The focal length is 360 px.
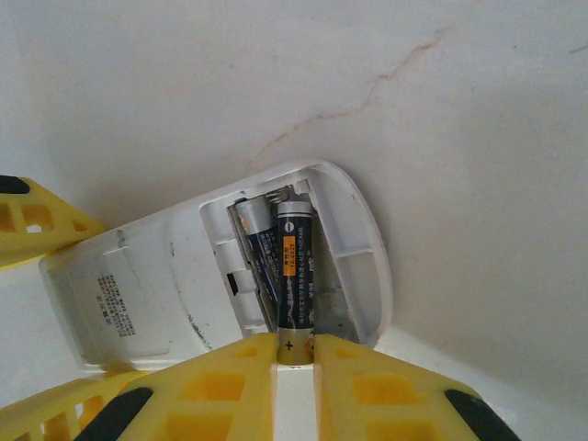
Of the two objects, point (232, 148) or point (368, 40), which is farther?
point (232, 148)

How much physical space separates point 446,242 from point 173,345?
93 mm

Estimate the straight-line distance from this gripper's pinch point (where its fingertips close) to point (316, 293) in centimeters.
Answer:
1.9

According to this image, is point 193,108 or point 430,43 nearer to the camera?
point 430,43

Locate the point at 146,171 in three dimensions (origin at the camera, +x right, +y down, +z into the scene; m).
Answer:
(-0.055, -0.019, 0.136)

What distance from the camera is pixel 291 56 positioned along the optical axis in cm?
9.9

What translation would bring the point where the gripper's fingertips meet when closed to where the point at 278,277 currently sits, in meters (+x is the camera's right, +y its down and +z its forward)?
(-0.005, -0.018, 0.005)

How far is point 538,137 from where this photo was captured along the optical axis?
7.6 cm

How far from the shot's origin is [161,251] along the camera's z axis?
4.54 inches

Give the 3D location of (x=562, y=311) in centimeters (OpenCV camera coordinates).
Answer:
(6.1, 2.1, 8.1)

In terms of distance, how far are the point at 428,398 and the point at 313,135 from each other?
69 millimetres

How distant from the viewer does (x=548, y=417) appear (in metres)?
0.086

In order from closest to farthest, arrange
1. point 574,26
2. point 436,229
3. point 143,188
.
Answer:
point 574,26
point 436,229
point 143,188

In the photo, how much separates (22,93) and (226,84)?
119mm

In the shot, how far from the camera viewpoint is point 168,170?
0.428 ft

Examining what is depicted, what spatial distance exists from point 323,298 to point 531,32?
0.265 feet

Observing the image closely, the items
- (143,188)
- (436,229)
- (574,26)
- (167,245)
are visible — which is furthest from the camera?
(143,188)

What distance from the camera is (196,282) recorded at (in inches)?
4.28

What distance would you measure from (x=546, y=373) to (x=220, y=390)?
2.98 inches

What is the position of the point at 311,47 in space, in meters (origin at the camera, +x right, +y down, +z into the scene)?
(0.005, -0.046, 0.096)

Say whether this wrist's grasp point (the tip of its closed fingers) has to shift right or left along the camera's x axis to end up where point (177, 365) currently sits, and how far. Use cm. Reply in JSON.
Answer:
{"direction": "left", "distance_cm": 2.4}

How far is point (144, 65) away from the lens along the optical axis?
4.96 inches

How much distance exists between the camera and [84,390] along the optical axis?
12.4 centimetres

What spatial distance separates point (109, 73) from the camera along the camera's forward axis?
13.5 cm

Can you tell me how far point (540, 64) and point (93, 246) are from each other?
5.66 inches

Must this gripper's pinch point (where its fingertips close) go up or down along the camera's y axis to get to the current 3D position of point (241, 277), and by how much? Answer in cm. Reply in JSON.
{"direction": "up", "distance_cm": 1.7}

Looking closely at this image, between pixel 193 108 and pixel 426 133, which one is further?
pixel 193 108
